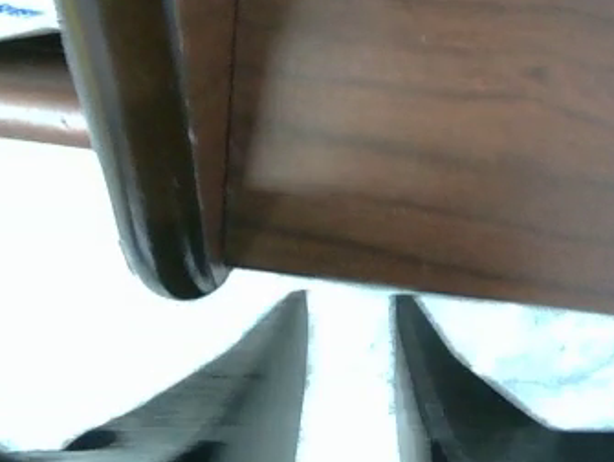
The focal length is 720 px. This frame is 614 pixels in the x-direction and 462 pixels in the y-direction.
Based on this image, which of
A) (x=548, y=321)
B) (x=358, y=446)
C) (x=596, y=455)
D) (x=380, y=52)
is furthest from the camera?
(x=358, y=446)

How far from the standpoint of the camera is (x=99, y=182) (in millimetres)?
172

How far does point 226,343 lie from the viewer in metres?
0.186

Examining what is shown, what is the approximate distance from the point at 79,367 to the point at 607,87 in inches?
6.37

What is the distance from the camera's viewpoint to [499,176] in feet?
0.232

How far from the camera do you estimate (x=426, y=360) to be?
104 millimetres

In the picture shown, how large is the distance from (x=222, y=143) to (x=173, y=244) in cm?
1.1

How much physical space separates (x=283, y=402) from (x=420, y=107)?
0.224 feet

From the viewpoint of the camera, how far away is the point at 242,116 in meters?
0.070

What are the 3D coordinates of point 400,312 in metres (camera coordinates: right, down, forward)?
(0.017, 0.015, 0.133)

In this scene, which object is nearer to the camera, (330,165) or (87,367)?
(330,165)

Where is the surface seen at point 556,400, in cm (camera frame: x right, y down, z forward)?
(6.5, 4.4, 18.2)

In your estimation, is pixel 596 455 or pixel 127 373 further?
pixel 127 373

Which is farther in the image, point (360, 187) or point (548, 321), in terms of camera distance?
point (548, 321)

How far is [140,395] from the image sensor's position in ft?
0.639

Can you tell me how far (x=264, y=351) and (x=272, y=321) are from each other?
1.6cm

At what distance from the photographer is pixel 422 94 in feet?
0.222

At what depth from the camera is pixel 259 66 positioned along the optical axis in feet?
0.222

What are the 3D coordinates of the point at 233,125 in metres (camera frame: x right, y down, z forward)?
(-0.007, -0.010, 0.070)

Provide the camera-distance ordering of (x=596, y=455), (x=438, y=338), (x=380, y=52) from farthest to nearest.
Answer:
(x=438, y=338), (x=380, y=52), (x=596, y=455)

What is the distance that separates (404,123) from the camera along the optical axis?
0.069 meters
